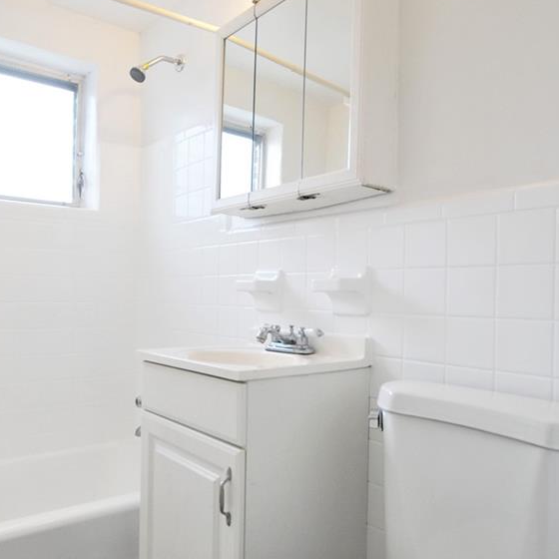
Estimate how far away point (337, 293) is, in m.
1.296
